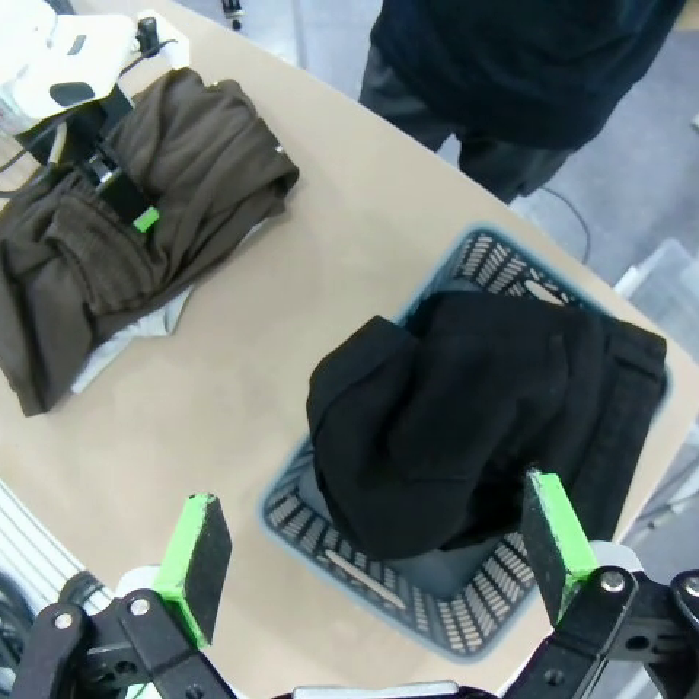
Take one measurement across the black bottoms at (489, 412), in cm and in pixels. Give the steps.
True span: about 19.7 cm
Edge pixels: (477, 292), (502, 534)
Apparent span = sqrt((502 - 477)^2 + (534 - 292)^2) = 243 px
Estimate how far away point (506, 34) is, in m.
0.47
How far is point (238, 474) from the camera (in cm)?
50.5
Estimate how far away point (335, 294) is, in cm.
52.6
